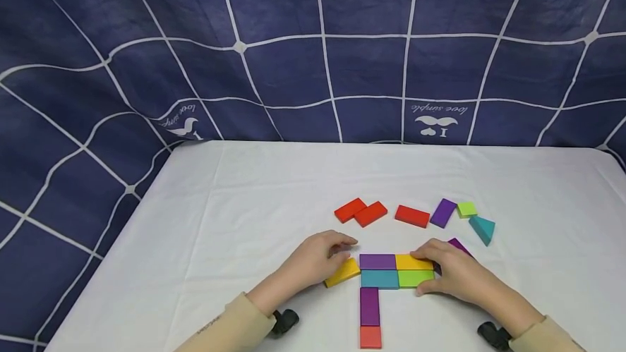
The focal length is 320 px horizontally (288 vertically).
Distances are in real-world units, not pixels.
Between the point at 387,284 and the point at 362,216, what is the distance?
0.14m

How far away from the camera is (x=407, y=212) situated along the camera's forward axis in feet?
2.01

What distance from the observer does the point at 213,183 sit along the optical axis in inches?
28.48

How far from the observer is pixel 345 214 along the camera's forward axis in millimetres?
628

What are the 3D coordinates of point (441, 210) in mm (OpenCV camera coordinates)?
(245, 74, 604)

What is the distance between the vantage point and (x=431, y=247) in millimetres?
513

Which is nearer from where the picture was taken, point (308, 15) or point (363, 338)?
point (363, 338)

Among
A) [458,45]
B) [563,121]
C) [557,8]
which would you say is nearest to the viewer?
[557,8]

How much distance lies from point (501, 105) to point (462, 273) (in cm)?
39.6

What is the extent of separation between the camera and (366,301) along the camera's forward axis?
0.52 meters

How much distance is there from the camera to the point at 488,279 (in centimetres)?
43.8

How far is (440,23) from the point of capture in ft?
1.66

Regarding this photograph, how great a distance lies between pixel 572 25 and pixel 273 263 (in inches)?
25.39

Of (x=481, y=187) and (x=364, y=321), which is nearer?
(x=364, y=321)

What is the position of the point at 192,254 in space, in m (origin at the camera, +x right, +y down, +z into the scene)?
(-0.216, 0.157, 0.627)

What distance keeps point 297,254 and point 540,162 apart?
0.57 m

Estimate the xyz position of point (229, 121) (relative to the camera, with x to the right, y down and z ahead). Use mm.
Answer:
(-198, -145, 785)

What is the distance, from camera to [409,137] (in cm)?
75.9

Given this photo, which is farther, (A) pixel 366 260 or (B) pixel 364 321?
(A) pixel 366 260

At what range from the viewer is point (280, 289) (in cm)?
44.7

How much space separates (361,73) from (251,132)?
320mm

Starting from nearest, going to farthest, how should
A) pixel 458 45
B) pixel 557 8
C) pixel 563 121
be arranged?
pixel 557 8 → pixel 458 45 → pixel 563 121

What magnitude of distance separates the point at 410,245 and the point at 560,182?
36.2 centimetres
